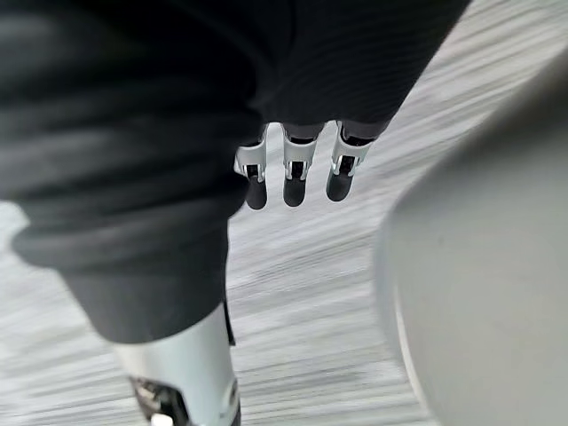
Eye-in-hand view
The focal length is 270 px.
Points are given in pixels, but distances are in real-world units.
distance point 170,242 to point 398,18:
7 centimetres
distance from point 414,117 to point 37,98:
61 centimetres
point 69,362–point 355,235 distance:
85 centimetres
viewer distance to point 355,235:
54 centimetres
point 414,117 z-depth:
53 centimetres
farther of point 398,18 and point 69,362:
point 69,362
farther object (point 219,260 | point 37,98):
point 219,260
